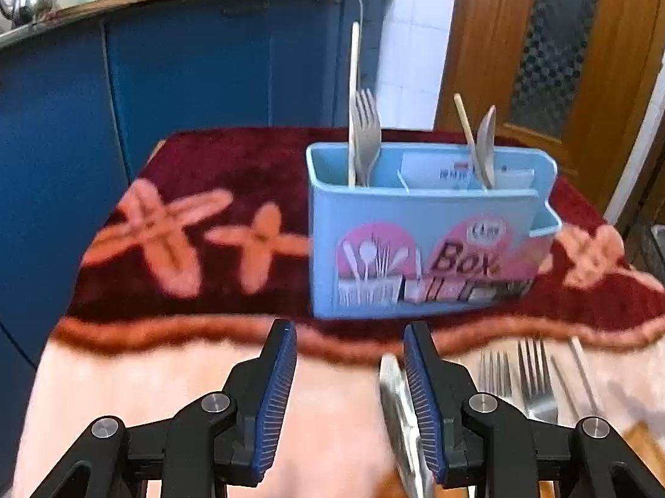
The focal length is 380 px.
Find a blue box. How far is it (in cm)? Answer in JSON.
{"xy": [394, 251], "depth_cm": 23.6}
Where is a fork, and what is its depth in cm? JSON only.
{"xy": [367, 132], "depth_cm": 24.2}
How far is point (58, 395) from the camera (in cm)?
18.1
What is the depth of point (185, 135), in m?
0.478
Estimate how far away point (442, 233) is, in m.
0.232
